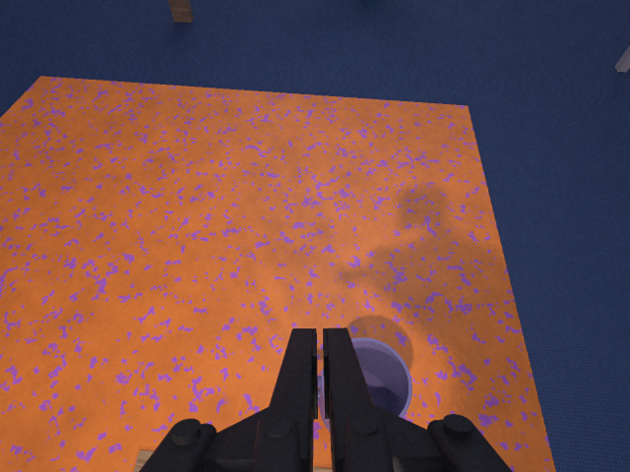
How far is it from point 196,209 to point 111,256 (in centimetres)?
12.3

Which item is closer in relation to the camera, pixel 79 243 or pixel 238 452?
pixel 238 452

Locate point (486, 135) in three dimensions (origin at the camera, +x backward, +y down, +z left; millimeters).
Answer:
(-1562, -431, -733)

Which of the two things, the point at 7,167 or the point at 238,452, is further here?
the point at 7,167

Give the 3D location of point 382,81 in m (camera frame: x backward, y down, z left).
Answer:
(-1.791, -0.758, -0.330)

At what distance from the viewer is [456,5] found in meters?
2.29

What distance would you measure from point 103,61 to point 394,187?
1950 millimetres

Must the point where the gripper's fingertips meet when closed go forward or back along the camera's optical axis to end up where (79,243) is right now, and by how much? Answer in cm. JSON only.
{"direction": "forward", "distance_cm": 37.5}

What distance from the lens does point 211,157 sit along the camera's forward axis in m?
0.58

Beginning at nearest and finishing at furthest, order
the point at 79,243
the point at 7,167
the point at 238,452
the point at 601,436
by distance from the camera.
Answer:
the point at 238,452
the point at 79,243
the point at 7,167
the point at 601,436

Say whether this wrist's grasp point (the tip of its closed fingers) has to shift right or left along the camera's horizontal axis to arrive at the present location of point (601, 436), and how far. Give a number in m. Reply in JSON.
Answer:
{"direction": "right", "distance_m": 0.704}

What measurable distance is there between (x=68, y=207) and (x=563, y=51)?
243.1 cm

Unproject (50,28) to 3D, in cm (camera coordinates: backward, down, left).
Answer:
(-205.6, -116.9, 148.4)

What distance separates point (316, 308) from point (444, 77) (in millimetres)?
1758

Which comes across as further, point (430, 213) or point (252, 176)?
point (252, 176)

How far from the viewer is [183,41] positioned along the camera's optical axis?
198.7 centimetres

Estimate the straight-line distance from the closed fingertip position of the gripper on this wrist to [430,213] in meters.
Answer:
0.45

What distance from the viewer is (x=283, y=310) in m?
0.43

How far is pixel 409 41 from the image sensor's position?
201.9cm

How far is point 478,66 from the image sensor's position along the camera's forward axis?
1.88 metres

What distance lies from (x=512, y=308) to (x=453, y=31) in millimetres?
2146

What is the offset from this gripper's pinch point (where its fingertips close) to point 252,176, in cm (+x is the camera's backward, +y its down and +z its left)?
(-45.1, -12.7, 9.7)

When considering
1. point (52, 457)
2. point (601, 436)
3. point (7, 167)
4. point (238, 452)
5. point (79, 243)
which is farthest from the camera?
point (601, 436)

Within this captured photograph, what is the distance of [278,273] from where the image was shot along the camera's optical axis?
0.46m

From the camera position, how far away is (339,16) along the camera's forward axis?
86.05 inches

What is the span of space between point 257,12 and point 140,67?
81.6 centimetres

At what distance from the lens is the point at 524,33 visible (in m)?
2.09
